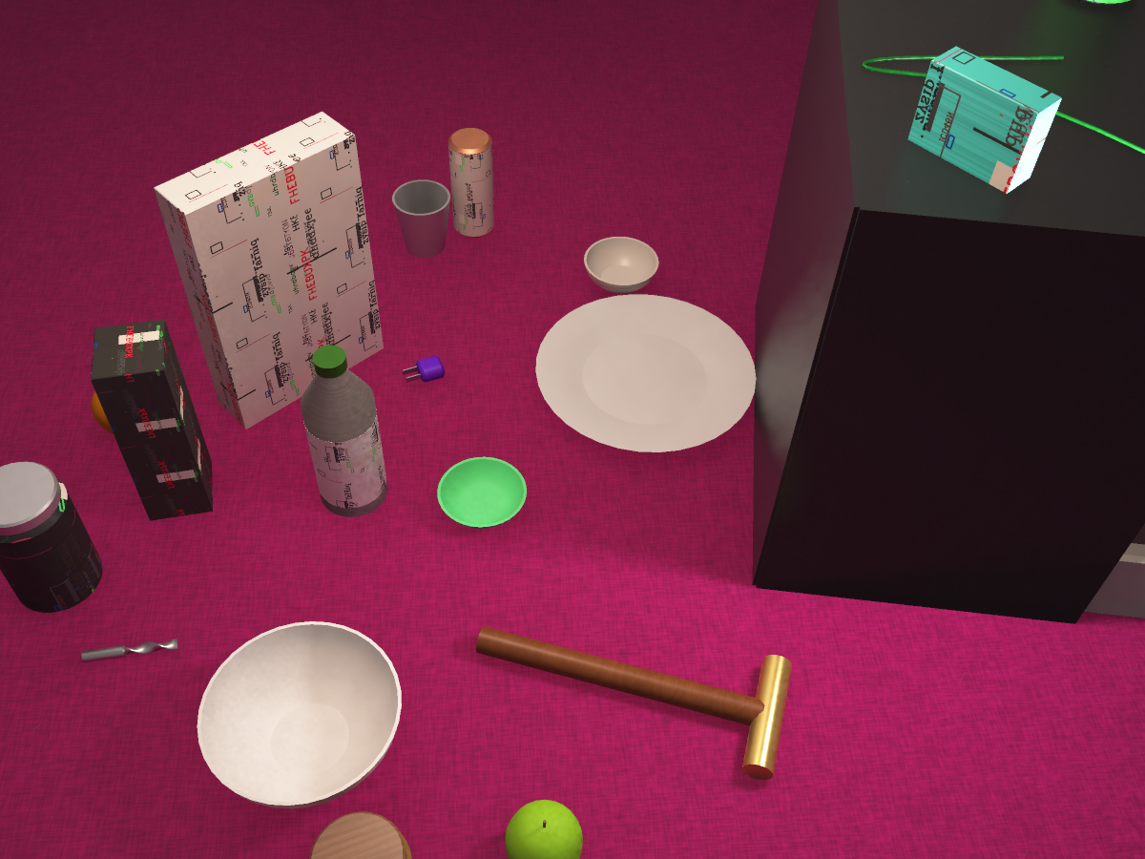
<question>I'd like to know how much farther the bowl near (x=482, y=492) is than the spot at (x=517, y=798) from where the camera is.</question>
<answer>8.3 inches</answer>
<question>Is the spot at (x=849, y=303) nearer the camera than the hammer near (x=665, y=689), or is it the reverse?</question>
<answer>the spot at (x=849, y=303)</answer>
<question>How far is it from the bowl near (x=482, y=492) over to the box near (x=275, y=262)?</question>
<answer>12.2 inches</answer>
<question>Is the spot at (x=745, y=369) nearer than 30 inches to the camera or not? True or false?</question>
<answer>false</answer>
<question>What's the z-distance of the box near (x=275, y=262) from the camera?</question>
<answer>43.8 inches</answer>
